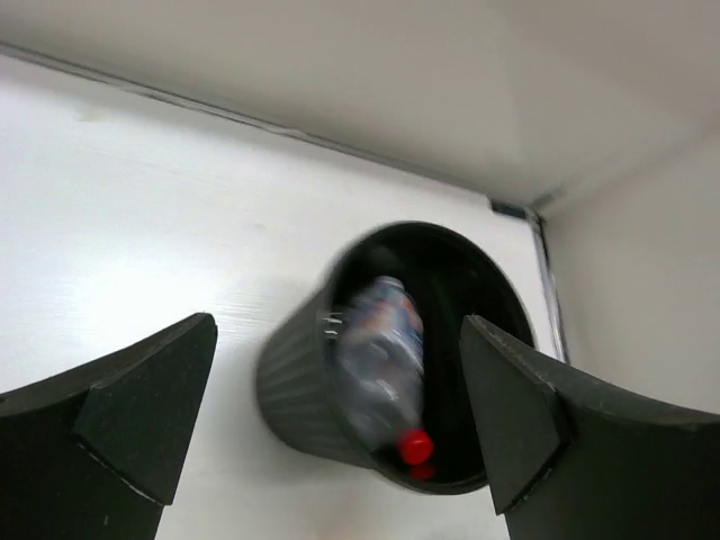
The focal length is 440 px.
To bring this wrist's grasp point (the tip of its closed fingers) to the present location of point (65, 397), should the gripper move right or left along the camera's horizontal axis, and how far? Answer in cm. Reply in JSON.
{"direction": "left", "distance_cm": 4.6}

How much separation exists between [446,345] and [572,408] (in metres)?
0.451

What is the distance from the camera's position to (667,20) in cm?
55.6

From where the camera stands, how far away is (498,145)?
0.780 m

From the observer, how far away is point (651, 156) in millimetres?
820

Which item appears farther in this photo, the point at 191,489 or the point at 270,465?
the point at 270,465

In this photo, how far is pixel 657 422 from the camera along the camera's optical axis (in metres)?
0.058

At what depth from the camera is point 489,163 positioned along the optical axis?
32.71 inches

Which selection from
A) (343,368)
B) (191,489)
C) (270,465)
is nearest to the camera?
(343,368)

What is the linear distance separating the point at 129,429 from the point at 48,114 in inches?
23.72

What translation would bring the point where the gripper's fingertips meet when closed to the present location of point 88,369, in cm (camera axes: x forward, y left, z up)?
(-5.5, 5.2, -0.4)

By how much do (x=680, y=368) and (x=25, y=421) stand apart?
3.056 ft

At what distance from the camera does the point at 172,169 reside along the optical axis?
1.955 feet

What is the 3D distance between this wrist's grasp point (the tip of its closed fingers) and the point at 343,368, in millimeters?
320

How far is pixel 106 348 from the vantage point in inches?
19.44

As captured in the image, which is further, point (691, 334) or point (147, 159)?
point (691, 334)

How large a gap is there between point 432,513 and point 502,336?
23.35 inches

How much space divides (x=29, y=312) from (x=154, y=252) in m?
0.145

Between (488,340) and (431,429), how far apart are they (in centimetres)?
40.3

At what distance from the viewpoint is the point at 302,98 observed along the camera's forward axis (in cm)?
65.6

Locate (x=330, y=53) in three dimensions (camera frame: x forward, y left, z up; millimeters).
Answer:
(583, 28, 293)

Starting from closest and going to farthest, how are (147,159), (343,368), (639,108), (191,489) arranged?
(343,368) < (191,489) < (147,159) < (639,108)

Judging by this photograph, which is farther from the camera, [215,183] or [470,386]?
[215,183]

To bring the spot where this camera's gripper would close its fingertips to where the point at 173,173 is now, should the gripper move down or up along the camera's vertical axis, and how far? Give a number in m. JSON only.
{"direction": "up", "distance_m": 0.152}

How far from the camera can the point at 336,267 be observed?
360mm

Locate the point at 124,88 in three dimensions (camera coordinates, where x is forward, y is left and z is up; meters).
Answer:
(0.601, 0.312, 0.255)

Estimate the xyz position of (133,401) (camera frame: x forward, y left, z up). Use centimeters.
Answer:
(9.6, 4.8, -2.8)
